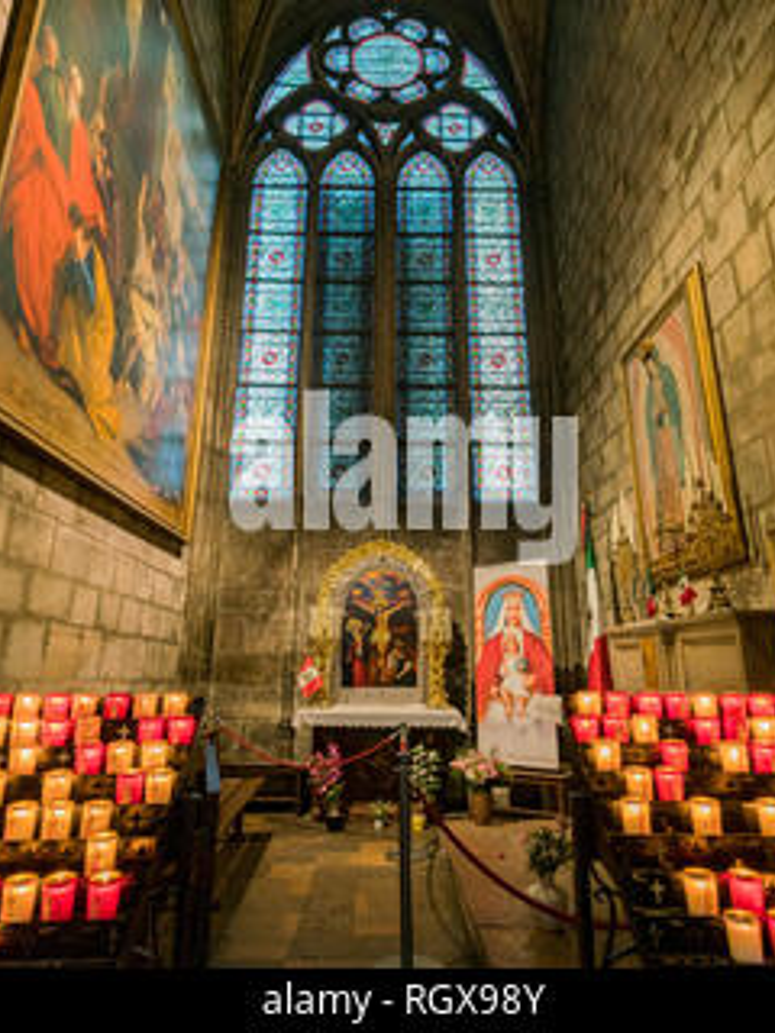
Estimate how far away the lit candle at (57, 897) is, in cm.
151.9
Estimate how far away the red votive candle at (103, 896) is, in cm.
153.2
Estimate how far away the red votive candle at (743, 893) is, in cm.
154.6
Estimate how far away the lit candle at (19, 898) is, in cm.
150.1
